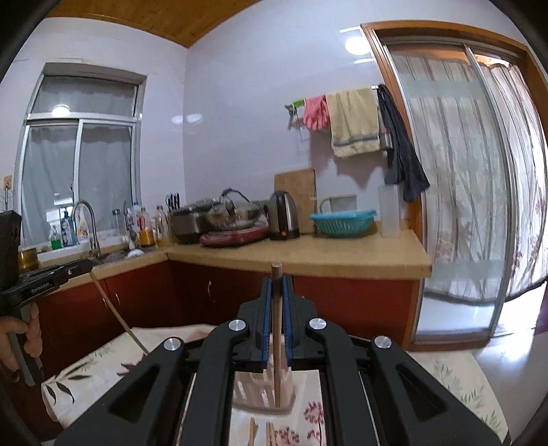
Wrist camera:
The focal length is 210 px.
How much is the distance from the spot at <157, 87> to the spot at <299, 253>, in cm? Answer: roughly 192.9 centimetres
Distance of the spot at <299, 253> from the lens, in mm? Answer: roughly 712 millimetres
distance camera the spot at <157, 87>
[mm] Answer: roughly 1361 millimetres
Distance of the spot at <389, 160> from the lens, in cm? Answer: roughly 85.8 centimetres
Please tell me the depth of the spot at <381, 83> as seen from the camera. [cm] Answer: roughly 76.3 centimetres
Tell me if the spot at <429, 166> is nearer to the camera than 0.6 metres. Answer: nope
